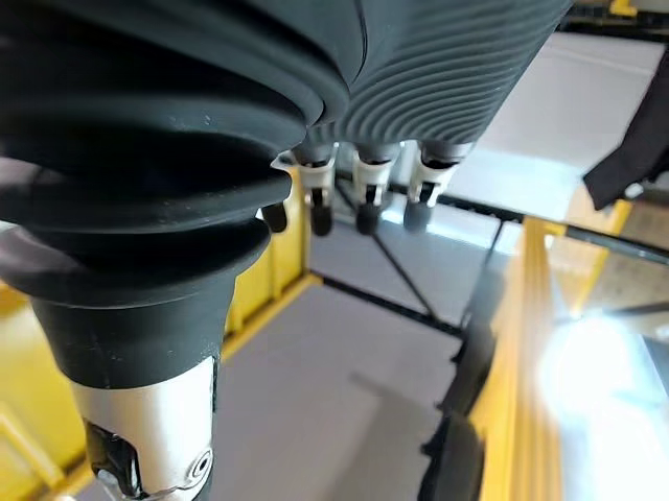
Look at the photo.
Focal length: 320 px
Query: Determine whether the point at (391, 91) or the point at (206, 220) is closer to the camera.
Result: the point at (206, 220)
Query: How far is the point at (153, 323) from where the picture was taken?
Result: 0.065m
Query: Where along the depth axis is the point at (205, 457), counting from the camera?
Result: 0.094m
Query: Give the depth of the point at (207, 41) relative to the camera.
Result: 0.048m
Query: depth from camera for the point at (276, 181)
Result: 0.071m
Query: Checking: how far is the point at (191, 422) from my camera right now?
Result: 0.084m
